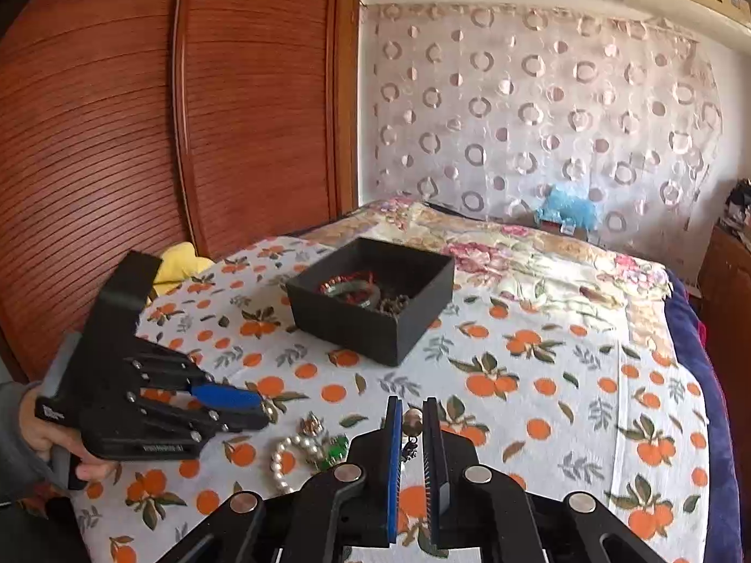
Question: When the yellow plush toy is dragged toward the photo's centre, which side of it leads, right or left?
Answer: Right.

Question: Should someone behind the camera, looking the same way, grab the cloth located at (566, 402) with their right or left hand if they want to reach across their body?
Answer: Left.

